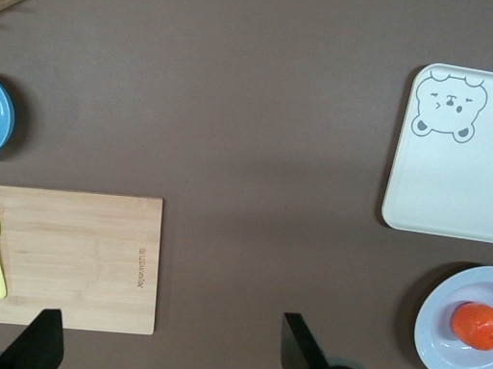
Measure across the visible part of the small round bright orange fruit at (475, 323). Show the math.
Actual size ≈ 7.2 cm
Endpoints: (475, 303), (475, 348)
Apparent size = 348 - 303 = 45 px
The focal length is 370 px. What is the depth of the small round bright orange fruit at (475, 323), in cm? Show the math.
Depth = focal length × actual size / apparent size = 370 × 7.2 / 45 = 59.2 cm
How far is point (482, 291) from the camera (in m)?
0.642
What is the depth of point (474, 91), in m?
0.580
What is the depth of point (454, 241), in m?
0.632
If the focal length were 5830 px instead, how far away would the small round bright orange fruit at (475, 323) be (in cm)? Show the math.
Depth = focal length × actual size / apparent size = 5830 × 7.2 / 45 = 932.8 cm
